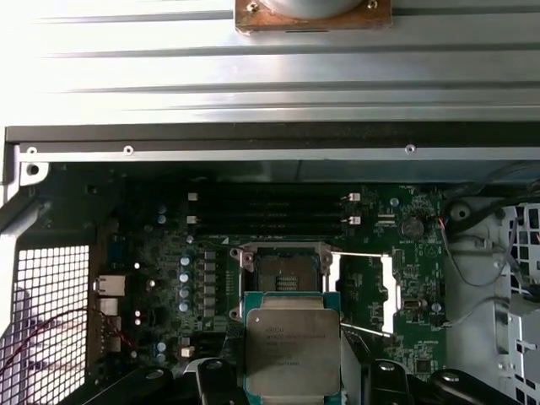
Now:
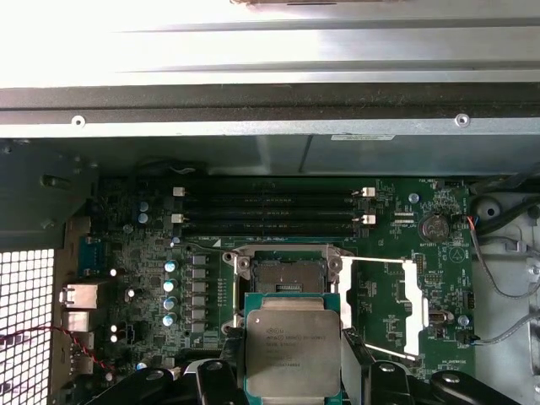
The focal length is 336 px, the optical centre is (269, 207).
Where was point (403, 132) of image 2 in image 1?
[368, 157]
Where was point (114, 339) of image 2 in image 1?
[138, 322]
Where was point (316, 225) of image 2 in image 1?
[310, 225]
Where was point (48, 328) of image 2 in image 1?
[85, 312]
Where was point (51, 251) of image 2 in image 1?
[87, 247]
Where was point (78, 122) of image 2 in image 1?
[128, 150]
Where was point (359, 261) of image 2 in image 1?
[346, 255]
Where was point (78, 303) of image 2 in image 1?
[109, 291]
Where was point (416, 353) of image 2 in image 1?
[391, 331]
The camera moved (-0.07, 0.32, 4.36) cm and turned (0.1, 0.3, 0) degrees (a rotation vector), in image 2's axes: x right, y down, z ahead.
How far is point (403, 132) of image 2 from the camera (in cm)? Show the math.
Match in image 1: (368, 157)
Lens distortion: small
With the camera's turn undone = (368, 157) rotated by (-0.1, -0.3, 0) degrees = (366, 158)
Shift in x = 366 - 403 = -37 px
Pixels from centre = 366 - 269 = 97 px
Depth = (focal length * move right - pixels from centre * move ahead) / shift = (336 * (-0.07) - 97 * 4.36) / (-37) = (-23.52 - 422.92) / (-37) = -446.44 / (-37) = 12.1 cm
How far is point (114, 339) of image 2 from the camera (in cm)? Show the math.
Match in image 1: (138, 322)
Lens distortion: small
With the camera's turn undone = (138, 322) rotated by (-0.1, -0.3, 0) degrees = (136, 323)
Shift in x = 136 - 114 = 22 px
Pixels from centre = 136 - 269 = -133 px
Depth = (focal length * move right - pixels from centre * move ahead) / shift = (336 * (-0.07) - (-133) * 4.36) / 22 = (-23.52 - (-579.88)) / 22 = 556.36 / 22 = 25.3 cm
